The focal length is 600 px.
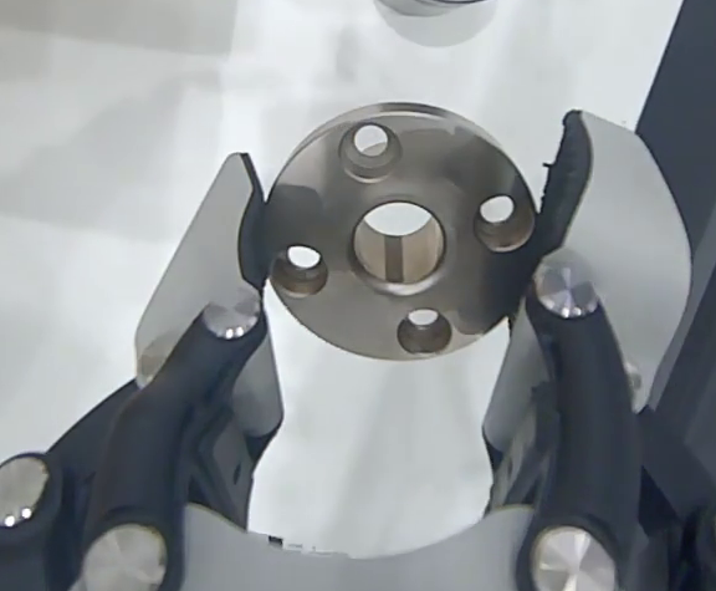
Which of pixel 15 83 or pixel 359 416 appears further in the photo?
pixel 359 416

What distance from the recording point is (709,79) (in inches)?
28.70

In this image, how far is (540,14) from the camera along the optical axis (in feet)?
0.681

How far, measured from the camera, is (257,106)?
0.222 meters

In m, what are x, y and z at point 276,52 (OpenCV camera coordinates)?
(-0.033, -0.091, 0.214)

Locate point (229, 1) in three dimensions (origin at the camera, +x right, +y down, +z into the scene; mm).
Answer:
(-50, -108, 207)

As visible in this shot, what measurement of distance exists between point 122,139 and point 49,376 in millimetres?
109

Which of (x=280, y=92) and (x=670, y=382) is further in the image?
(x=670, y=382)

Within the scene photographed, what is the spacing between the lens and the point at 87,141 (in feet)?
0.745

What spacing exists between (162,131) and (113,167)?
2.5 cm

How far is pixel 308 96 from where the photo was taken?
22.1 cm

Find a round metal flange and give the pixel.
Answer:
[392,245]

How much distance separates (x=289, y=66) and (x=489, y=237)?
0.144m

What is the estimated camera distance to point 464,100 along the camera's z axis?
0.220 metres

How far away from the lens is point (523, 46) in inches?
8.36

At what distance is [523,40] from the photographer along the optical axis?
0.212 metres

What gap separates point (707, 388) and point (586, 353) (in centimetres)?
50.5

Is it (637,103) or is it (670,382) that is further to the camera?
(670,382)
